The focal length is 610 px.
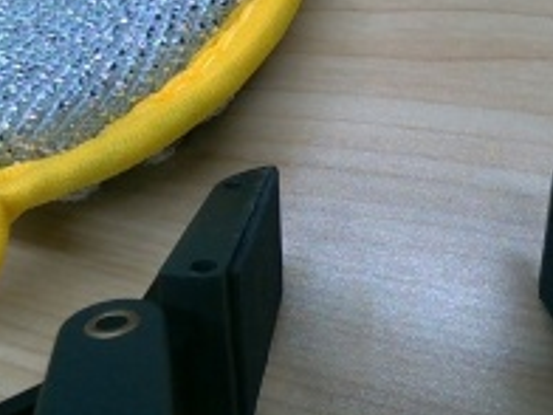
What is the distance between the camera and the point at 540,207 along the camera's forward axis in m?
0.111

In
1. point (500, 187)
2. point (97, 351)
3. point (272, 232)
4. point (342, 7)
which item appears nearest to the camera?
point (97, 351)

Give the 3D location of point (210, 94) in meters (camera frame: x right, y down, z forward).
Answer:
(-0.011, -0.019, 0.106)

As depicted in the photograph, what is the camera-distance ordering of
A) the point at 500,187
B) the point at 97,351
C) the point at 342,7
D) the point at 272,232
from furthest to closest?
the point at 342,7, the point at 500,187, the point at 272,232, the point at 97,351

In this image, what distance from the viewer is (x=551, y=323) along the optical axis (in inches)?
3.98

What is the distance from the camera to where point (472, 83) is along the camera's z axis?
0.126 m

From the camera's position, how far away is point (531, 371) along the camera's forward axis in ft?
0.321

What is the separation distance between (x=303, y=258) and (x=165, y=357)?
0.169 ft

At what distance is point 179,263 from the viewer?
2.91 inches

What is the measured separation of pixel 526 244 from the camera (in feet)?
0.355

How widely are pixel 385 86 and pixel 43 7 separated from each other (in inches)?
2.60

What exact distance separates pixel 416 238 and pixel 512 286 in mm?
19

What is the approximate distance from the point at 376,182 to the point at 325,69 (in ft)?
0.100

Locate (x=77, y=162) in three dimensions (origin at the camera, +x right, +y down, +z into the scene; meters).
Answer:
(-0.031, -0.007, 0.100)

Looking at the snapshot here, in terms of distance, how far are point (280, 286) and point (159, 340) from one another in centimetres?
4.4

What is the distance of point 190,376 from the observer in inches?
2.91

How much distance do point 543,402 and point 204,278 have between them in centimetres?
6.2

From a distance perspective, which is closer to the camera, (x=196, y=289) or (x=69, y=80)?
(x=196, y=289)

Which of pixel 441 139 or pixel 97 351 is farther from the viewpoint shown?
pixel 441 139

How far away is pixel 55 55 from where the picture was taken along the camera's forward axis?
0.107 metres

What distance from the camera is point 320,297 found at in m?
0.108

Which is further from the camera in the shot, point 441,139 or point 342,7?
point 342,7

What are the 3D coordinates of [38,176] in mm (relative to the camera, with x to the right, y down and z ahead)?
(-36, -5, 99)
